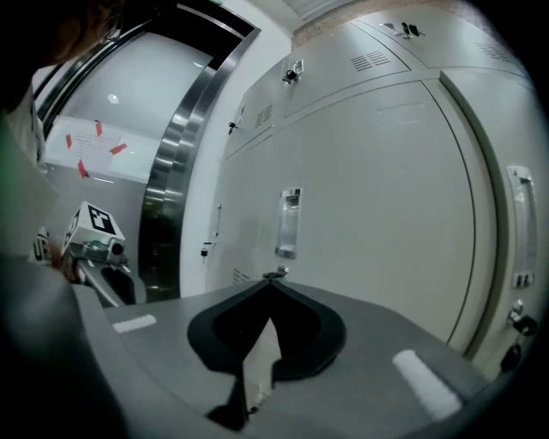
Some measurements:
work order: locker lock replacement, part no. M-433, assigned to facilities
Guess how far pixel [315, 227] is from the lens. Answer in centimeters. 16.7cm
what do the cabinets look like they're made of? they look like painted metal.
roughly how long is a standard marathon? about 42.2 km
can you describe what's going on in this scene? it's a wide fisheye view of pale grey cabinets with handles and locks, next to a door or panel with a shiny dark metal frame. a grey gripper with a dark opening fills the bottom, and another device with a marker cube is off to the left. someone seems to be partly visible along the left edge.
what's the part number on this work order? M-433
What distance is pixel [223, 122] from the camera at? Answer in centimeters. 49.4cm
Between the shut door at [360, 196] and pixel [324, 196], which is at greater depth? pixel [324, 196]
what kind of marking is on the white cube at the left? it has a black and white square marker printed on it, like a tracking tag.
